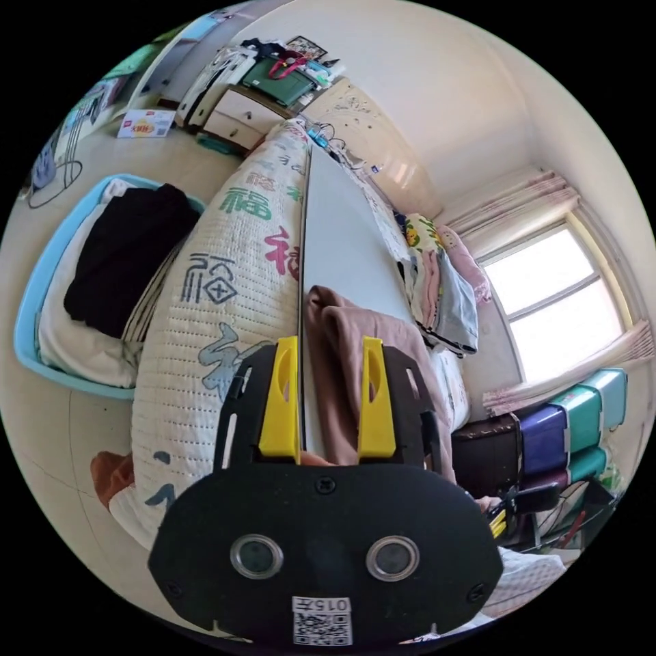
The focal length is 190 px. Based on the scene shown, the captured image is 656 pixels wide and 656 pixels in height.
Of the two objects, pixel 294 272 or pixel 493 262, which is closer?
pixel 294 272

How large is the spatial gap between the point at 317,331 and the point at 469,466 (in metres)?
1.375

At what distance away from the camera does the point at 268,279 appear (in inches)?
9.65

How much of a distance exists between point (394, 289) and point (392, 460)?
64.1cm

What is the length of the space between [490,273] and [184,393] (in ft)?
8.873

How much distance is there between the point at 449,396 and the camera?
2.593 ft

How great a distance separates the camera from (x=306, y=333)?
247 mm

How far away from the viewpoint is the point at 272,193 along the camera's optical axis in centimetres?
34.3

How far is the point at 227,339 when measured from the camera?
17.4 cm

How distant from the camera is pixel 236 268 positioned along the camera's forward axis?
0.699ft

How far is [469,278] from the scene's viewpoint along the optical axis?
4.297 feet

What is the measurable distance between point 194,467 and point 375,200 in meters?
1.770

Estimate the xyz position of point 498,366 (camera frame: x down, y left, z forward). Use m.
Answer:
(0.294, -1.557, 1.354)

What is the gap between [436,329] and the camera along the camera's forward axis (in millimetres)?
668

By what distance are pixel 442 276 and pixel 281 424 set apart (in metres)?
0.830

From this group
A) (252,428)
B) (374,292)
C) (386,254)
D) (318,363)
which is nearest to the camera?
(252,428)

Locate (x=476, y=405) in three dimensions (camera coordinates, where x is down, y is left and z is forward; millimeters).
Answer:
(646, -1337, 1380)

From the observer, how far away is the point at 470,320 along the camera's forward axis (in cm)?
70.7

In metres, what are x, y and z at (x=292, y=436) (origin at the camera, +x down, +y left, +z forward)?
(0.038, 0.014, 0.065)

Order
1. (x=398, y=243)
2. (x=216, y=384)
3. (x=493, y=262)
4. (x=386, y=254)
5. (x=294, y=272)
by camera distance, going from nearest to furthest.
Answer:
(x=216, y=384), (x=294, y=272), (x=386, y=254), (x=398, y=243), (x=493, y=262)

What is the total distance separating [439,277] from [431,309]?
157mm

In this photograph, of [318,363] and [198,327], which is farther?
[318,363]

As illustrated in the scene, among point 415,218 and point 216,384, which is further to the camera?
point 415,218
